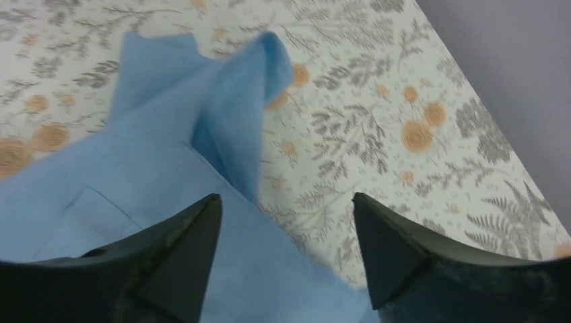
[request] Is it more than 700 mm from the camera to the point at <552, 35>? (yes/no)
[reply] No
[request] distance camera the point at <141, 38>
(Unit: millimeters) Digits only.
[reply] 309
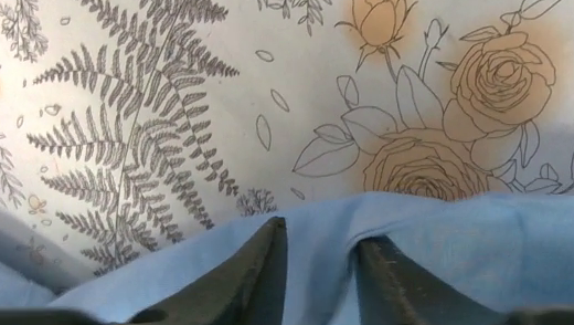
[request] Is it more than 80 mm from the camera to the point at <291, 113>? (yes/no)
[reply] Yes
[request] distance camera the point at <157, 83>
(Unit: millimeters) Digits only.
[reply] 178
